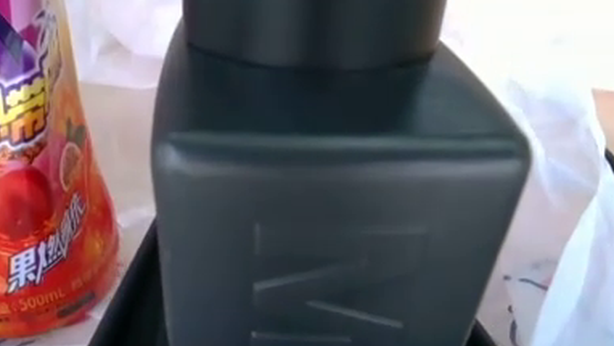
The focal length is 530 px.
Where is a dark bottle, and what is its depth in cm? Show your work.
Pixel: (341, 152)
Opposite edges: (156, 204), (516, 204)
Size in the image = 516 - 156 = 360 px
Physical size ≈ 3.6 cm
Distance = focal length * physical size / size in the image = 530 * 3.6 / 360 = 5.3 cm
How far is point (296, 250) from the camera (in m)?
0.055
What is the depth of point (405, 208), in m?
0.052
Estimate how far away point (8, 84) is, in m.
0.128
